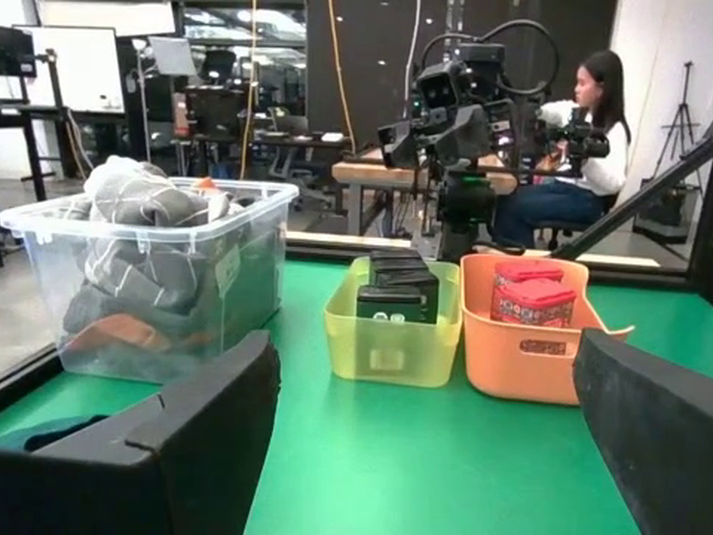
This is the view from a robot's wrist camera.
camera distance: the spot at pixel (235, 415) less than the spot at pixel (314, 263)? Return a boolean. True
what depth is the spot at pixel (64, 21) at 4156 mm
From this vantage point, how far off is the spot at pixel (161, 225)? 380 mm
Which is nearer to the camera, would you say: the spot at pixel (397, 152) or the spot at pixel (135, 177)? The spot at pixel (135, 177)
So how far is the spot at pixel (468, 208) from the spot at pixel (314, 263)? 252 mm
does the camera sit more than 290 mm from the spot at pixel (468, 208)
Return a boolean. True
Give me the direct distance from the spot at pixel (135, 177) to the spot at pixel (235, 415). 373 mm
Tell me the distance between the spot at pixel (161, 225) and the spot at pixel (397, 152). 301 mm
